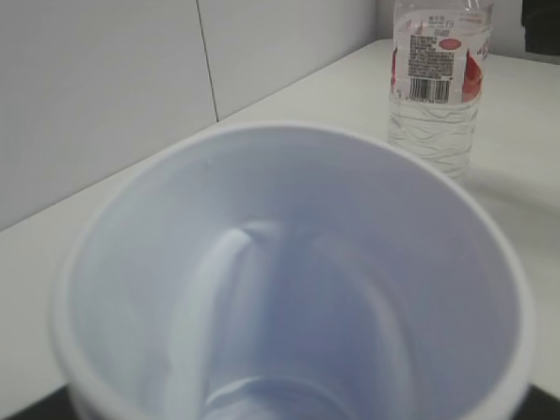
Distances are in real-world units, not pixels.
[request] Any idea how far the point at (551, 339) is from the point at (202, 209)? Roughly is fine.
[reply] 11 in
[request] Please verify whether the lens is less than 2 in from the point at (202, 209).
[reply] no
[request] I want the one farther from the camera, the point at (535, 293) or the point at (52, 265).
[reply] the point at (52, 265)
[request] Tell me if the point at (297, 2) is nearer to the camera than 11 in.
[reply] no
[request] Depth check: which is nearer the camera, the point at (120, 95) or the point at (339, 58)?
[reply] the point at (120, 95)
[request] What distance separates the point at (551, 339) from the camera? Roughly is fine.
[reply] 11 in
[request] Work out how far the point at (120, 95) is from the point at (535, 293). Roughly is fine.
[reply] 15 in
